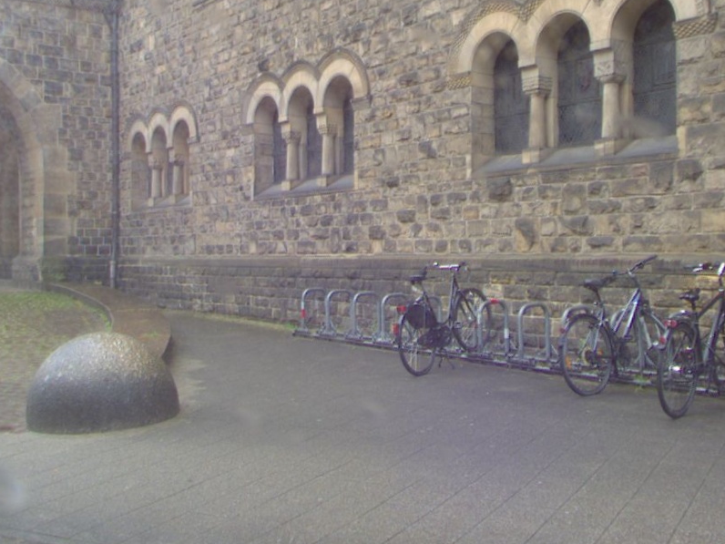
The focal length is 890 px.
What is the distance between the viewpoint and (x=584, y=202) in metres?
9.91

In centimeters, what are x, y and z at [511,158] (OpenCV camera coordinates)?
(185, -137, 1128)

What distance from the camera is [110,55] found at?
20032 millimetres

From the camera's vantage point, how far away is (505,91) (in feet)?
37.3

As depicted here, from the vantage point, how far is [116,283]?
19.9 metres

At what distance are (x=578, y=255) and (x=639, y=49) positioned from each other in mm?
2244

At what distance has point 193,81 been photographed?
56.7 feet

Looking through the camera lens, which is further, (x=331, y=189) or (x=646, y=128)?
(x=331, y=189)

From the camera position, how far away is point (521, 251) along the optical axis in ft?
34.9

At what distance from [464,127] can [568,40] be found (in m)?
1.60

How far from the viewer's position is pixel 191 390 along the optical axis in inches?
345

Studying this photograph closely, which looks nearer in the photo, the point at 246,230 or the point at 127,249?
the point at 246,230

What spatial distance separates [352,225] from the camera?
13.2 meters

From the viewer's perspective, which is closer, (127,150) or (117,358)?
(117,358)

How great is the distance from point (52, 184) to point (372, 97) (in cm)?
956

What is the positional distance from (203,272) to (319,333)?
4.32 metres

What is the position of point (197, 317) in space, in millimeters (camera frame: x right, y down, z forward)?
(-3012, 789, 16124)

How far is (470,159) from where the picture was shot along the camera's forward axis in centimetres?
1131

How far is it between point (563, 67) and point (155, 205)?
10743mm

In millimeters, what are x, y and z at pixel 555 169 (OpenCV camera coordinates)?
(2166, -1109, 10201)

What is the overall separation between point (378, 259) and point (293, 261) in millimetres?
2143

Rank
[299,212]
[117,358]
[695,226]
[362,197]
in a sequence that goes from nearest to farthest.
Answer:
[117,358] → [695,226] → [362,197] → [299,212]

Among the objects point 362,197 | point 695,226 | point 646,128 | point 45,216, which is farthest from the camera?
point 45,216
